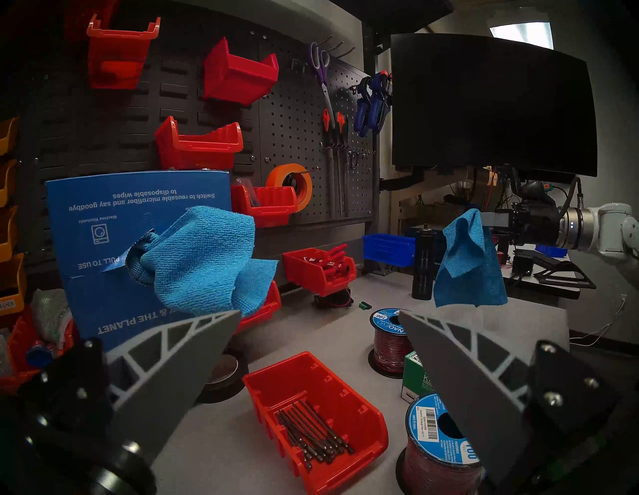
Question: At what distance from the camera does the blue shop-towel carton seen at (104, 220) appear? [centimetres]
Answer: The blue shop-towel carton seen at (104, 220) lies at roughly 19.7 cm from the camera.

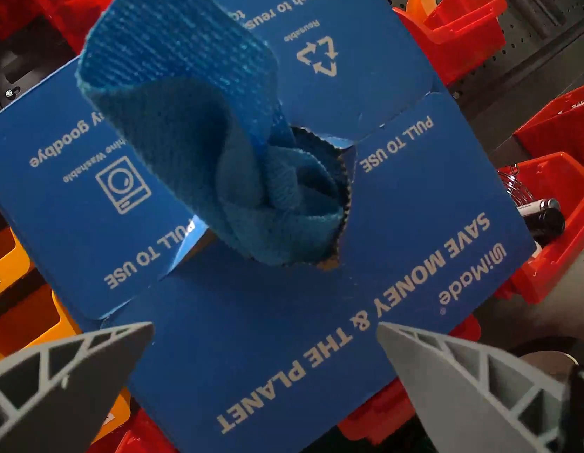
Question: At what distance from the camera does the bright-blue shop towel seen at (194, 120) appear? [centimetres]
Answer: The bright-blue shop towel seen at (194, 120) lies at roughly 8.3 cm from the camera.

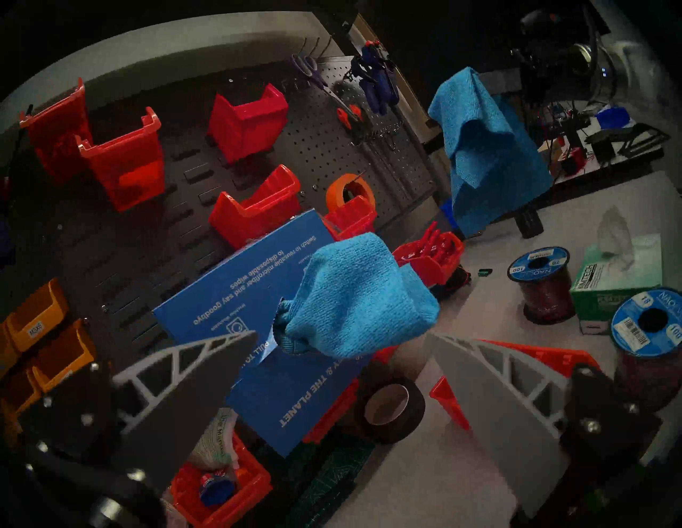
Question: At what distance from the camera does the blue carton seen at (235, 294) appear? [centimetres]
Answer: The blue carton seen at (235, 294) lies at roughly 22.2 cm from the camera.

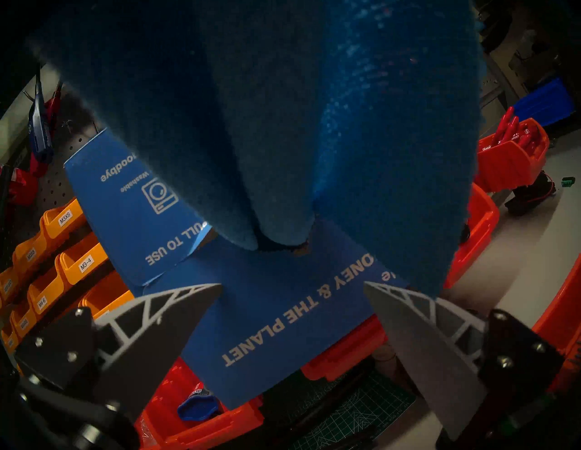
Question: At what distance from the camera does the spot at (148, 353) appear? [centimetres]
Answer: The spot at (148, 353) lies at roughly 7.0 cm from the camera.

